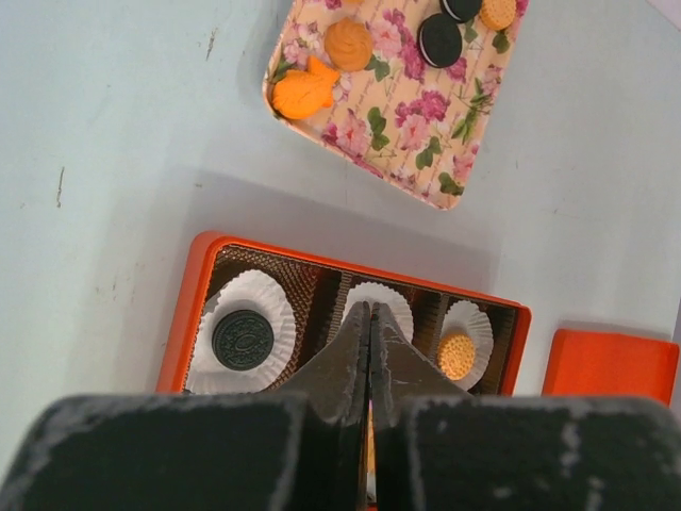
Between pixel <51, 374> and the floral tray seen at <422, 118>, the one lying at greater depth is the floral tray seen at <422, 118>.
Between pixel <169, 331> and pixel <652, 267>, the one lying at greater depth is pixel <652, 267>.
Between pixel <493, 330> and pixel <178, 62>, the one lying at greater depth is pixel <493, 330>.
